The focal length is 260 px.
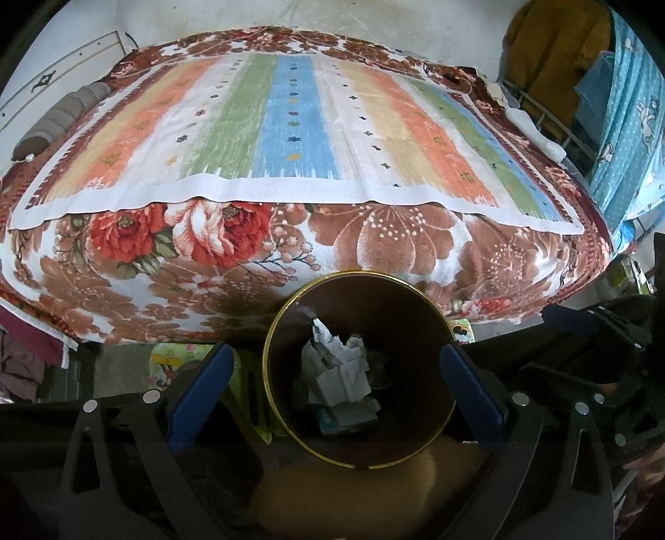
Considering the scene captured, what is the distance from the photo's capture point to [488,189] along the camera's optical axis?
430 millimetres

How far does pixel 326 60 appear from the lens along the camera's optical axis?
706 mm

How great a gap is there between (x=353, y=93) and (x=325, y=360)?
0.628 m

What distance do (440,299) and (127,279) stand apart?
19.64 inches

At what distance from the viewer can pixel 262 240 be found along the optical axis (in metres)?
0.277

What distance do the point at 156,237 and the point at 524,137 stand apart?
1309mm

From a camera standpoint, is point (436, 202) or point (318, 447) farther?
point (436, 202)

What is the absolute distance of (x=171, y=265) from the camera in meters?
0.272

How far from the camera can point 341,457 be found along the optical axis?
226 mm

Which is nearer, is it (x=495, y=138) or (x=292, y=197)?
(x=292, y=197)

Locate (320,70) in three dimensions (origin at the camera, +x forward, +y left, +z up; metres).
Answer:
(0.612, 0.050, 0.640)

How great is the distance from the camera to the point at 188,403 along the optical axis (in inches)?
2.64

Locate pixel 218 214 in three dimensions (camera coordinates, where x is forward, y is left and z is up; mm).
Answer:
(264, 134, 69)

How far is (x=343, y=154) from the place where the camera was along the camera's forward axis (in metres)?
0.364

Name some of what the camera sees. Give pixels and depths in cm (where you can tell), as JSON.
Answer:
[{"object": "grey bolster", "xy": [62, 116]}, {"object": "floral blanket", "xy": [374, 249], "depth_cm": 31.1}, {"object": "striped cloth", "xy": [290, 124], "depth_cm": 39.5}]

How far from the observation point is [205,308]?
0.379 meters

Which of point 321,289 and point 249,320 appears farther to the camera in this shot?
point 249,320

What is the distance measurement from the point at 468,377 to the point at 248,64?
0.941 metres
